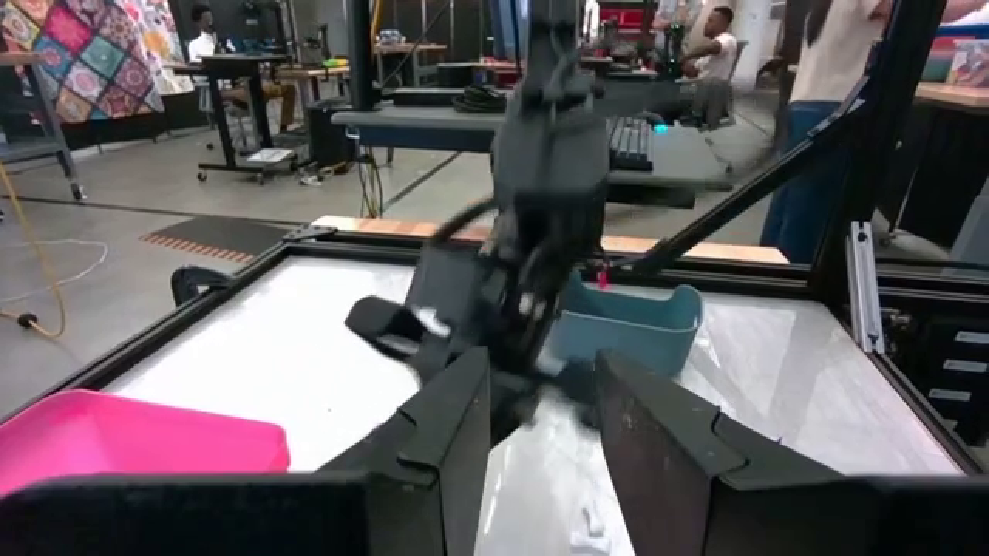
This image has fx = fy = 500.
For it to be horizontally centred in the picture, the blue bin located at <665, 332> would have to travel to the left.
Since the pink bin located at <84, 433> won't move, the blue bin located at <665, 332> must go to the left in the image to meet it.
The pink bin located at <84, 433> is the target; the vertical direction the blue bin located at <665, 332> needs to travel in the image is down.
